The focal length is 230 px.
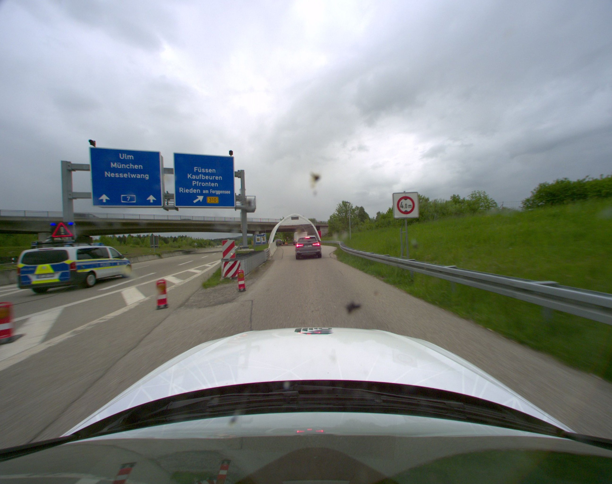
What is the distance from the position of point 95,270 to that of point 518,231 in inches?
699

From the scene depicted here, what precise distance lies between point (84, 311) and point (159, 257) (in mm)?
38547

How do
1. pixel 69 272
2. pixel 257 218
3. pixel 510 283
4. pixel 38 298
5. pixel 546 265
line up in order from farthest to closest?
1. pixel 257 218
2. pixel 69 272
3. pixel 38 298
4. pixel 546 265
5. pixel 510 283

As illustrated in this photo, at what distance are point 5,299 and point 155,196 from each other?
44.7 feet

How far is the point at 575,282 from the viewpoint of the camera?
4291mm

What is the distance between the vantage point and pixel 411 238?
43.8ft

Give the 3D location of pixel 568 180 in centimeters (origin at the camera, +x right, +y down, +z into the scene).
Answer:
(1883, -434, 1668)

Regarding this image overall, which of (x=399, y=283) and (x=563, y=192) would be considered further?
(x=563, y=192)

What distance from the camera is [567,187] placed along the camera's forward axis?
15655mm

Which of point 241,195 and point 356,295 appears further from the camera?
point 241,195

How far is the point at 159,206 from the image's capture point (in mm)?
20851

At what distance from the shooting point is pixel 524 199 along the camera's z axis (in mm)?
18102

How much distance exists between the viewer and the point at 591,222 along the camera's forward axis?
318 inches

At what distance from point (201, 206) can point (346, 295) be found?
65.3 feet

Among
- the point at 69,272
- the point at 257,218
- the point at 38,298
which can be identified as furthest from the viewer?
the point at 257,218

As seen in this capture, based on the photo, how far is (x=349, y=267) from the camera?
455 inches

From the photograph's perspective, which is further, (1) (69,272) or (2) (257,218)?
(2) (257,218)

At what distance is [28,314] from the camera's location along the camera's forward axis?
19.9 ft

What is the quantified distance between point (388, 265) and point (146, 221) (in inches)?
2123

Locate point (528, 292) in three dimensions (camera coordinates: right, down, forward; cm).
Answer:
(328, 77, 345)

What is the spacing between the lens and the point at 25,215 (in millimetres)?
37839

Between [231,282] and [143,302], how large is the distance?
245cm

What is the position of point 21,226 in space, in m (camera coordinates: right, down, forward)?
(-48.80, -2.31, 38.72)
